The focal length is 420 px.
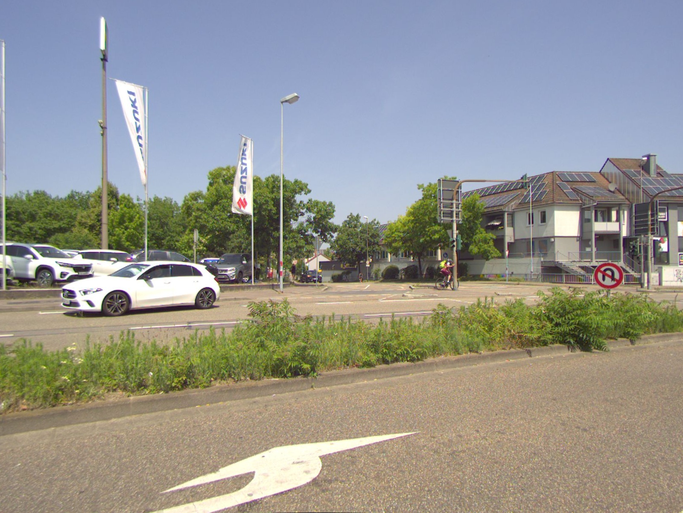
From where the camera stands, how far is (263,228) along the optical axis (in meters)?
30.2

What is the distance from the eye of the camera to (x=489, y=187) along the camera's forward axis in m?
55.3

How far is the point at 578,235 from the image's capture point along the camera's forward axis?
44540 millimetres

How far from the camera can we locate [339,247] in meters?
70.8

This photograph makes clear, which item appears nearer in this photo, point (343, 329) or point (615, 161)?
point (343, 329)

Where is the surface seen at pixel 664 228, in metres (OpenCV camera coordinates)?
(32.10, -2.68, 43.64)

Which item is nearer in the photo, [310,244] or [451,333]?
[451,333]

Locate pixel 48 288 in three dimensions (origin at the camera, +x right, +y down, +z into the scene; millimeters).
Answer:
(-9952, 1050, 13775)

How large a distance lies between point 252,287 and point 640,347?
1739cm

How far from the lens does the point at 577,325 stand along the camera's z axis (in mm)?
8042

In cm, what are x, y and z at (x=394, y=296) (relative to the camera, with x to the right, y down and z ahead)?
(218, 160, 1748)

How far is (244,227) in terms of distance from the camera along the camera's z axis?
103 ft

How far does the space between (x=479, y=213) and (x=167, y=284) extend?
45043 mm

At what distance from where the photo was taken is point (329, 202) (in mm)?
30161

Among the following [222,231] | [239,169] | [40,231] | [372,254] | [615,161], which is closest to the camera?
[239,169]

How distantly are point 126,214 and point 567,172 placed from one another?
46.4 meters

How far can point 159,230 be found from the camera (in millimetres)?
77318

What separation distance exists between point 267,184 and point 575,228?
108 feet

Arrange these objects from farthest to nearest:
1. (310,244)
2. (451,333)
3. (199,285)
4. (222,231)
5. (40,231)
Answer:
(40,231), (222,231), (310,244), (199,285), (451,333)

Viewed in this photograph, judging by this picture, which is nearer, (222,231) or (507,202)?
(222,231)

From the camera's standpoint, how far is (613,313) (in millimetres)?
8823

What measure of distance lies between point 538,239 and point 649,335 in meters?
39.1

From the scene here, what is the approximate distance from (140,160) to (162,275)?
6.62m
